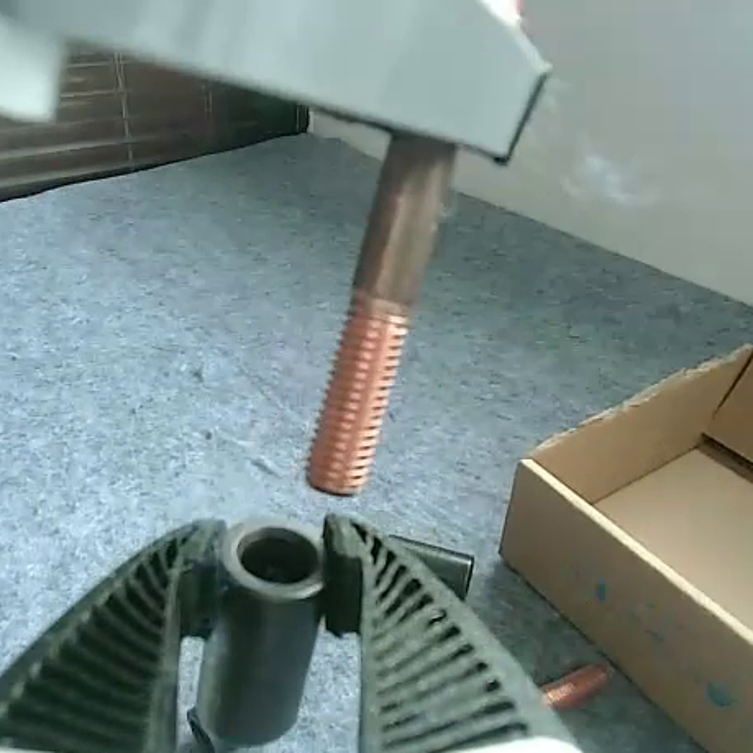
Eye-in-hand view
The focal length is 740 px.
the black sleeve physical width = 1.7 cm
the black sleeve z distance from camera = 11.4 cm
